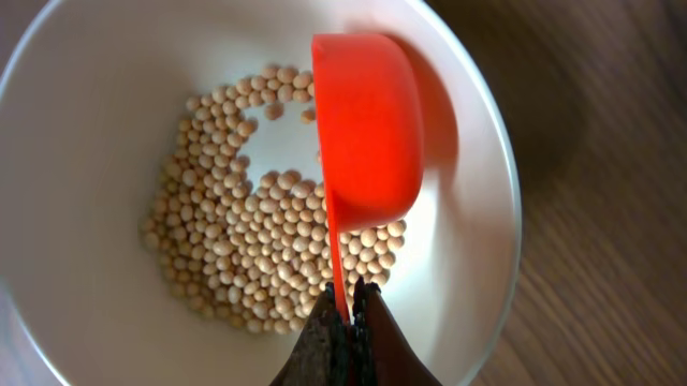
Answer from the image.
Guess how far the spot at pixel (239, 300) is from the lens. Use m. 0.195 meters.
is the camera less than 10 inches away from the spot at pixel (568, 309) Yes
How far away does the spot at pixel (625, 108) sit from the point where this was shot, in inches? It's about 6.7 inches away.
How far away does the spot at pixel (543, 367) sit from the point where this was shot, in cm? Maybe 19.9 centimeters.
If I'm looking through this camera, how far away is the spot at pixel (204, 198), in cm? That's 19.5 centimeters.
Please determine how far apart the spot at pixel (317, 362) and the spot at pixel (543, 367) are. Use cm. About 19.5 centimeters apart.
